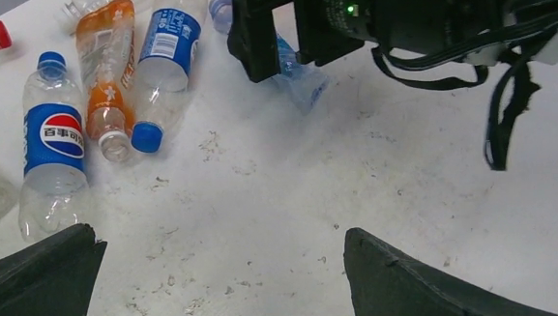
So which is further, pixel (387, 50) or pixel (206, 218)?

pixel (206, 218)

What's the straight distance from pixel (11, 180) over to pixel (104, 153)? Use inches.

around 4.5 inches

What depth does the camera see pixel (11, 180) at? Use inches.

around 16.5 inches

